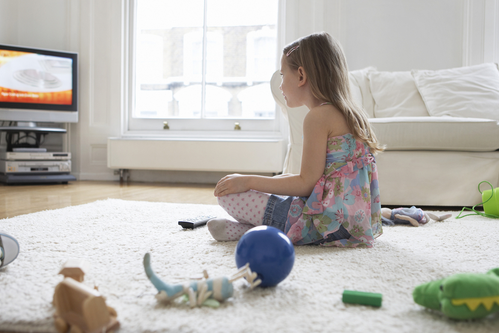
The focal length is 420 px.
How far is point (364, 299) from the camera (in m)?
0.709
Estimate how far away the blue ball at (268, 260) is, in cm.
77.2
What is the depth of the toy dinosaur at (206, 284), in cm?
71.4
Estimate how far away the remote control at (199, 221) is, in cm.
146.8
